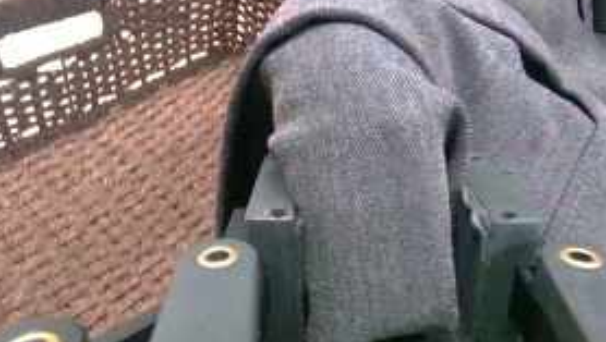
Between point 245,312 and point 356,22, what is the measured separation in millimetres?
62

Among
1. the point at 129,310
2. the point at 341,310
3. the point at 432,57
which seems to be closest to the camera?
the point at 341,310

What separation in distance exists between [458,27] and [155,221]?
11.91 inches

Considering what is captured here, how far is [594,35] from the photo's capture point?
0.204 m

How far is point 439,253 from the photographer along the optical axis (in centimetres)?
8.0

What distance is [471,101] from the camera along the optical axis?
0.123 m

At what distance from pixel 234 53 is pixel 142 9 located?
125 mm

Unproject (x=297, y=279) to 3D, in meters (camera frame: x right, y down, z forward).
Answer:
(-0.001, 0.019, 0.082)

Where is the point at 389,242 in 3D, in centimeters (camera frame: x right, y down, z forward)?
(1.5, 1.2, 8.0)

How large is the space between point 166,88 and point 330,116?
411 mm

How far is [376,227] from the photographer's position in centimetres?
8.0

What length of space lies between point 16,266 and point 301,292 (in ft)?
1.033

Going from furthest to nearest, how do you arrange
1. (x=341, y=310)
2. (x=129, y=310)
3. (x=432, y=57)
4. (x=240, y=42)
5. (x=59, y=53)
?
(x=240, y=42) → (x=59, y=53) → (x=129, y=310) → (x=432, y=57) → (x=341, y=310)

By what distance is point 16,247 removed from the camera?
0.339 meters

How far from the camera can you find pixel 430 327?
0.263 feet

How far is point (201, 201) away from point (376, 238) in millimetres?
324

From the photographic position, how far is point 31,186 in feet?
1.223

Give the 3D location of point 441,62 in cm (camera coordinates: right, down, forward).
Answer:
(3.4, -2.6, 11.3)

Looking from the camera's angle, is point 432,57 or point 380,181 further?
point 432,57

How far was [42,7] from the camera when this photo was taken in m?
0.338

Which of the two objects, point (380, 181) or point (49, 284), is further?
point (49, 284)

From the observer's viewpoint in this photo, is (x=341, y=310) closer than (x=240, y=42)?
Yes

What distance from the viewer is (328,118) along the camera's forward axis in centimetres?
8.4
